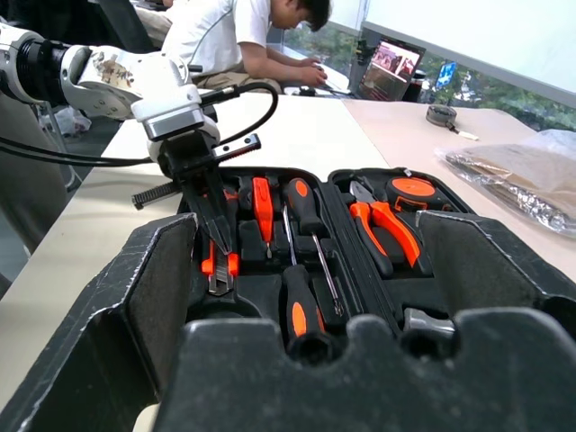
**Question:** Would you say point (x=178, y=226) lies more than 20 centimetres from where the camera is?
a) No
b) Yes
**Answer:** a

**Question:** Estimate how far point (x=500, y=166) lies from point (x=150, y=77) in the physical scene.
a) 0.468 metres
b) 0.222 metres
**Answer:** a

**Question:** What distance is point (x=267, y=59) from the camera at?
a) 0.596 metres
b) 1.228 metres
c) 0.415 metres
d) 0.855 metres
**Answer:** b

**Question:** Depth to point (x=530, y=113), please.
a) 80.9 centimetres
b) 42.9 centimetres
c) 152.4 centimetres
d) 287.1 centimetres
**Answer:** a

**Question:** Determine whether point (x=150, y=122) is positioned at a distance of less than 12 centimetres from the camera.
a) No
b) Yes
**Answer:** a

